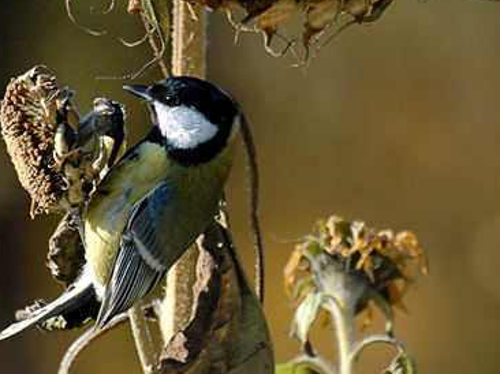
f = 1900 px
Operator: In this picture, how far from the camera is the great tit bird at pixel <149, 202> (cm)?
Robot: 72.6
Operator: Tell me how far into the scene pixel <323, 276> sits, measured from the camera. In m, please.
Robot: 0.866
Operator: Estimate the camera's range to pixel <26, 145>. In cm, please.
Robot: 68.0
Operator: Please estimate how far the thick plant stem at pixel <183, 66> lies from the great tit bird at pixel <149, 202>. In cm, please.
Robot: 5.9
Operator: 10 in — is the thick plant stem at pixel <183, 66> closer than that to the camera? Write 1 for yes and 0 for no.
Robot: 0
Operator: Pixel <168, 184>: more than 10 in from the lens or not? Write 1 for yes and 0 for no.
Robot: 1
